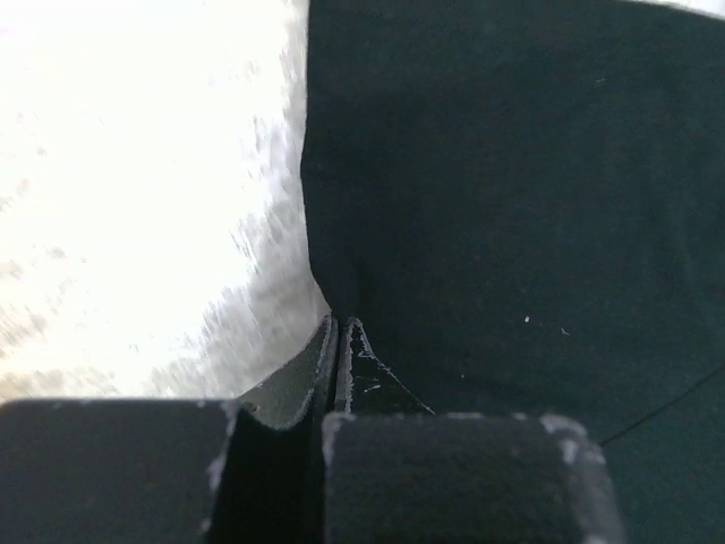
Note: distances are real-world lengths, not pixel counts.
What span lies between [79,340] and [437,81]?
15.3 cm

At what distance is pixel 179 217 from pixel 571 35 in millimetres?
158

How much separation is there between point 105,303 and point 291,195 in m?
0.072

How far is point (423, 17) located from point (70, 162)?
128mm

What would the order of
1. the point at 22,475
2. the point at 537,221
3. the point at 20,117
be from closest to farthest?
the point at 22,475 → the point at 20,117 → the point at 537,221

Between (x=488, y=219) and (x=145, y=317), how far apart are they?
0.418 feet

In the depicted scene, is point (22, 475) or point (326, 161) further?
point (326, 161)

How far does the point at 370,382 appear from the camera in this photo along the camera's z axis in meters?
0.090

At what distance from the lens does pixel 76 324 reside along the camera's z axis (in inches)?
5.80

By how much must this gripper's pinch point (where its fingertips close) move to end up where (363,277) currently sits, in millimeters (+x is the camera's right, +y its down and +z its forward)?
(7, -17, 12)

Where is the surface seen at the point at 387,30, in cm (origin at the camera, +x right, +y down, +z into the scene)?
(0.9, -8.5, 15.3)

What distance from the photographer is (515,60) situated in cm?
16.2

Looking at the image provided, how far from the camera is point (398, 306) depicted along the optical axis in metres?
0.163

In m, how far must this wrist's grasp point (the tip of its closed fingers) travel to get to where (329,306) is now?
0.015

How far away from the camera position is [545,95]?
6.49 inches

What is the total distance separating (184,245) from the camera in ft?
0.494

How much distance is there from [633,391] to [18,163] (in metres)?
0.239

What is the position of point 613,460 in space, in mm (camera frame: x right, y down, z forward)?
(106, 78, 185)

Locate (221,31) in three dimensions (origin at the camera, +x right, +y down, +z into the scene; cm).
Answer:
(-4.6, -8.1, 14.5)

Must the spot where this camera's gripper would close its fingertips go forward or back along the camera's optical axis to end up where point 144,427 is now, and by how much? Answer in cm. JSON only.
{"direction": "back", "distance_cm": 11.7}

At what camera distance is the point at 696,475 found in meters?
0.192

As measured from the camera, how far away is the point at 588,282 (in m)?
0.174

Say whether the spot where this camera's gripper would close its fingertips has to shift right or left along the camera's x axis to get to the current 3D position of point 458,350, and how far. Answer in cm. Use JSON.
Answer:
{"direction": "right", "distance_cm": 4.3}

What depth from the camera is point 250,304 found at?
156mm

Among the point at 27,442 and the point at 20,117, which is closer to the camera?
the point at 27,442

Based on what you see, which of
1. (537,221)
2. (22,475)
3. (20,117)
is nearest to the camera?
(22,475)
